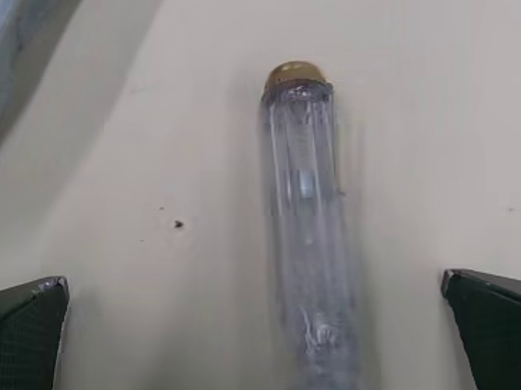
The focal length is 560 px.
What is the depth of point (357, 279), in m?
0.11
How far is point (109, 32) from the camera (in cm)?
13.5
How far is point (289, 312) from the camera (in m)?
0.10
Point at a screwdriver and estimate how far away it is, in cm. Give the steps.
Position in the image: (317, 299)
Endpoints: (281, 325), (355, 318)
Span in the image = √((355 − 281)² + (325 − 318)²) = 74 px
True span ≈ 1.4 cm
Distance from the camera = focal length × true span ÷ span in the image = 560 × 1.4 ÷ 74 = 10.6 cm
